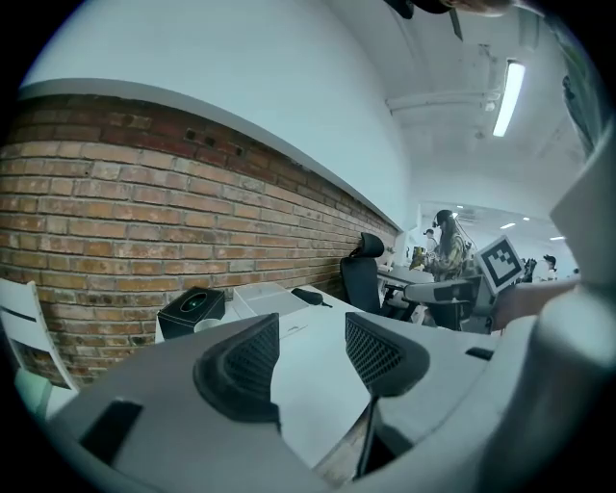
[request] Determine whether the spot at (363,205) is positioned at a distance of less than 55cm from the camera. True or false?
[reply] false
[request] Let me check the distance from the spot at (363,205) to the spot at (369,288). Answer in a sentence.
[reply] The distance is about 77.6cm.
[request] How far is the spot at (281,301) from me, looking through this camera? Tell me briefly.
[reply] 50.4cm.
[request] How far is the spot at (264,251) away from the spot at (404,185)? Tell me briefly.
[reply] Looks like 246.7cm.
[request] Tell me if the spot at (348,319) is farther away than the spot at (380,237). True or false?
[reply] false
